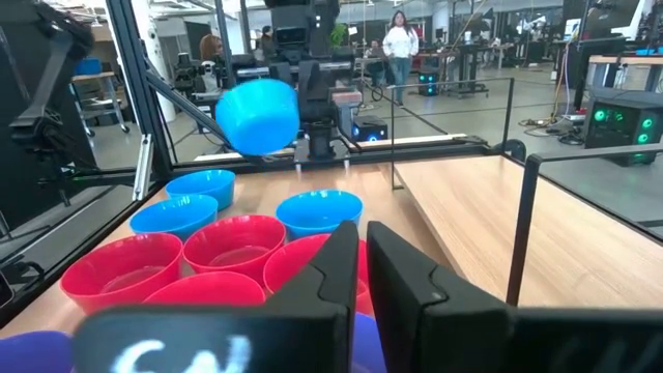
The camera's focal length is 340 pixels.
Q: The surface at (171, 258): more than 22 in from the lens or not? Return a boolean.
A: False
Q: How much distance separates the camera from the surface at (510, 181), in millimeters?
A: Around 495 mm
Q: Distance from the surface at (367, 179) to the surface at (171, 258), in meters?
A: Around 0.355 m
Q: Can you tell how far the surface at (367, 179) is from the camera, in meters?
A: Around 0.626 m
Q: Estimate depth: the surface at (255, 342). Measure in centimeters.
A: Around 3.5 cm
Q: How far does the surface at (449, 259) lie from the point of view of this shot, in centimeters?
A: Around 34.6 cm
